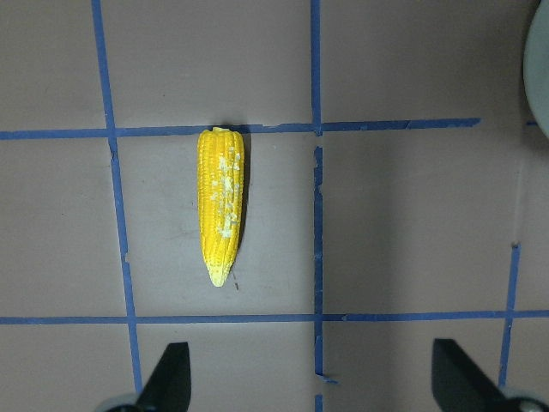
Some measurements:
How far away from the viewer does the corn sit? Measure in inches. 17.2
How long do you think the corn is? Measure in inches. 7.3
how wide the corn is? Measure in inches. 2.0
